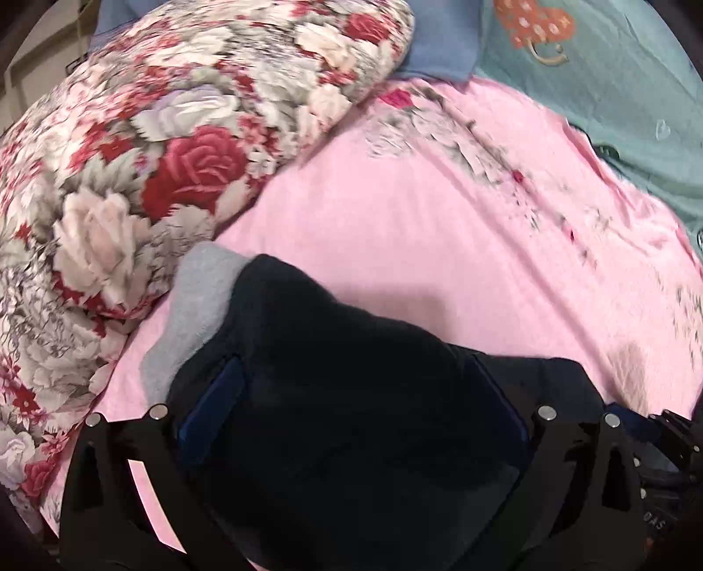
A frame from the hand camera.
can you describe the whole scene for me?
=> a dark piece of fabric with a grey part at one end lies bunched up on a pink sheet with flowers on it. a puffy floral item with red and cream roses sits on the left, and there's teal and blue fabric towards the top. black gripper parts show along the bottom edge.
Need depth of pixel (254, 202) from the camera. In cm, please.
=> 20.9
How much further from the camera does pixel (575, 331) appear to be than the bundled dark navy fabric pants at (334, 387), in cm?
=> 5.9
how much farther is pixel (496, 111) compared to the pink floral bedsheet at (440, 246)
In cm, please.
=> 12.6
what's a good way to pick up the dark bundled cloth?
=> pinch a raised fold of it firmly and lift slowly, so you don't drag the sheet underneath along with it.
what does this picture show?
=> a gripper's view of a crumpled dark cloth on a pink floral sheet, next to a rose-patterned pillow or blanket.
